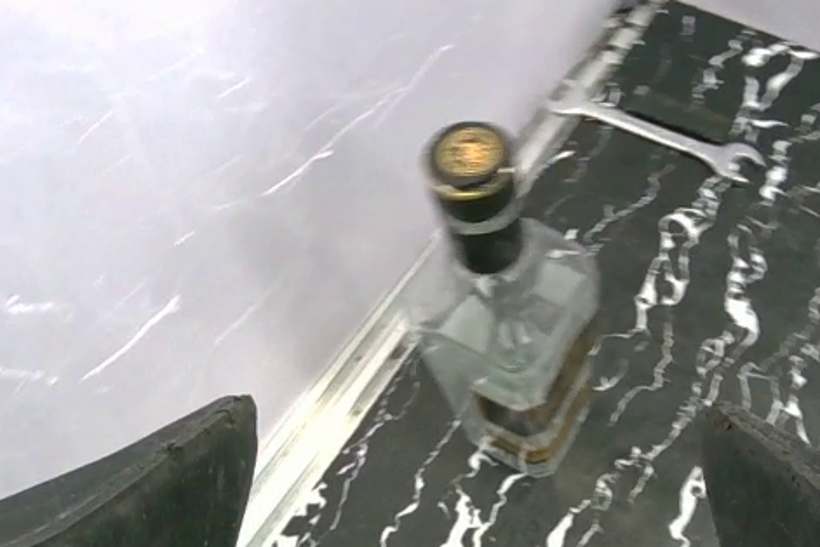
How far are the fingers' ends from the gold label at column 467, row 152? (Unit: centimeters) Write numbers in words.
Eleven centimetres
